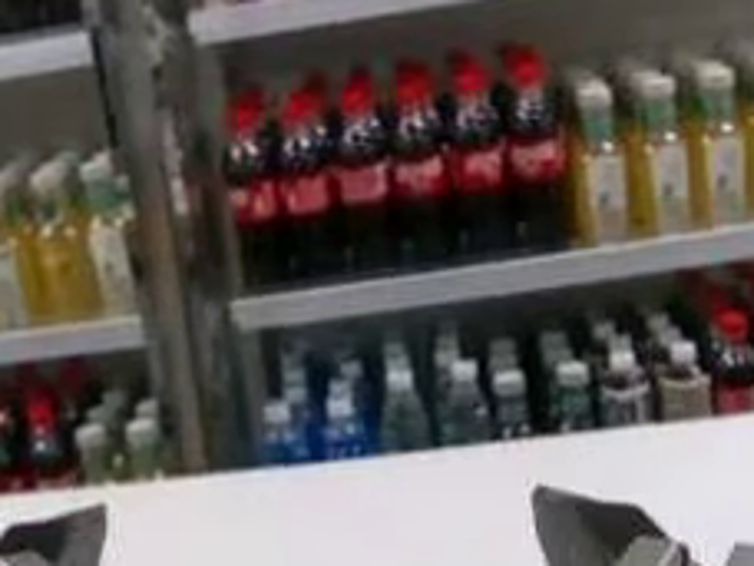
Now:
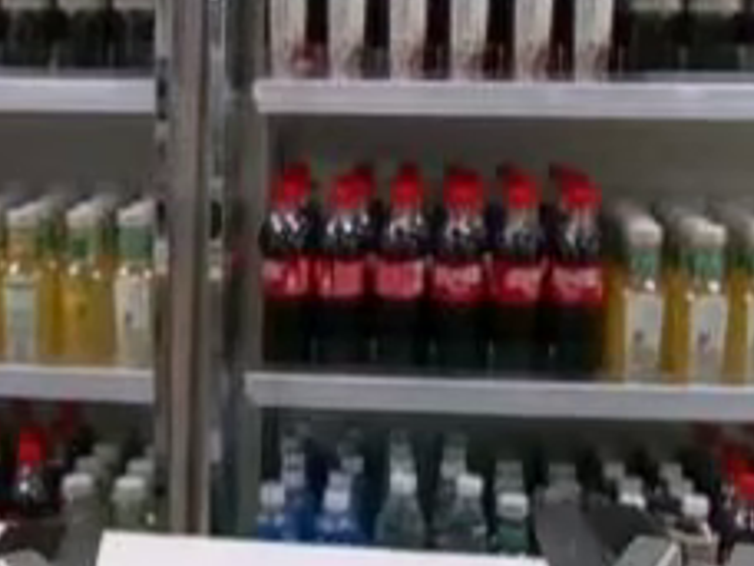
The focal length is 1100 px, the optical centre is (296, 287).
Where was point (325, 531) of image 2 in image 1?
[333, 439]
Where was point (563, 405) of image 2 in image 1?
[543, 277]
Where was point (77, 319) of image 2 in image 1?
[60, 278]
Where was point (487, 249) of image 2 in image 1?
[444, 140]
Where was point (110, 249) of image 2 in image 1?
[79, 205]
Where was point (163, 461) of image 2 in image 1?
[168, 399]
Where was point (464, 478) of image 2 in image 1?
[459, 364]
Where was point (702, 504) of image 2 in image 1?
[690, 350]
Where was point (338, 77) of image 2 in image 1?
out of view
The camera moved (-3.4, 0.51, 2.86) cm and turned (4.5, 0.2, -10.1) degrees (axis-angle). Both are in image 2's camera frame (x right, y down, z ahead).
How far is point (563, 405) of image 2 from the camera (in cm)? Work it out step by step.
In image 1: (543, 277)
Lens distortion: small
Corrected for the turn = (543, 277) rotated by (-4.5, -0.2, 10.1) degrees = (530, 406)
Shift in x = 530 - 563 = -33 px
Pixels from centre = 530 - 296 = 234 px
Depth = (focal length * move right - pixels from centre * move ahead) / shift = (1100 * (-3.4) - 234 * 2.86) / (-33) = (-3740 - 669.24) / (-33) = -4409.24 / (-33) = 133.6 cm
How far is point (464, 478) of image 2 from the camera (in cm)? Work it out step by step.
In image 1: (459, 364)
Lens distortion: small
Corrected for the turn = (459, 364) rotated by (-4.5, -0.2, 10.1) degrees = (433, 478)
Shift in x = 433 - 464 = -31 px
Pixels from centre = 433 - 296 = 137 px
Depth = (focal length * move right - pixels from centre * move ahead) / shift = (1100 * (-3.4) - 137 * 2.86) / (-31) = (-3740 - 391.82) / (-31) = -4131.82 / (-31) = 133.3 cm
